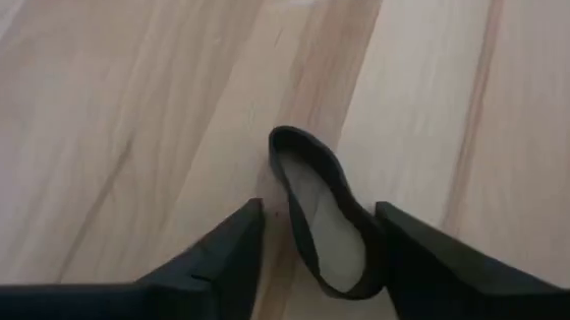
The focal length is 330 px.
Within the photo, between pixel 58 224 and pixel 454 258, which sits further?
pixel 58 224

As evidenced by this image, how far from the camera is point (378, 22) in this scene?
0.115 meters

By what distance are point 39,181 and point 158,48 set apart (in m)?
0.057

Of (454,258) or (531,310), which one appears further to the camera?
(454,258)

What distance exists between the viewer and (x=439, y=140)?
0.344 ft

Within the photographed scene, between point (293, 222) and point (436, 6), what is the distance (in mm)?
92

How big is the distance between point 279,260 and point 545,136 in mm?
94

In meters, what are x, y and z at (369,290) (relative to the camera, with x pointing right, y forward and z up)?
(0.023, 0.088, -0.035)

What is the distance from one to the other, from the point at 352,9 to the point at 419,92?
38mm

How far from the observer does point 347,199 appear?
0.305 feet

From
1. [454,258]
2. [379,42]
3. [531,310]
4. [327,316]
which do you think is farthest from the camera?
[379,42]

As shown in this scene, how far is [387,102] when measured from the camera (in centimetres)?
10.8

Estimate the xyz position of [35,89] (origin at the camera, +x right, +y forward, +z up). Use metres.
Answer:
(-0.083, 0.111, 0.023)

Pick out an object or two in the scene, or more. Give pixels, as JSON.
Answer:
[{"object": "black rubber band", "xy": [322, 218]}]

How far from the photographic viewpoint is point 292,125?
10.7 centimetres

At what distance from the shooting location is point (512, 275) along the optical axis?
6.1 centimetres

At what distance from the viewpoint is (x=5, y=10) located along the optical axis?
0.387 feet

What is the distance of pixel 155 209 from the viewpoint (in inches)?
3.99
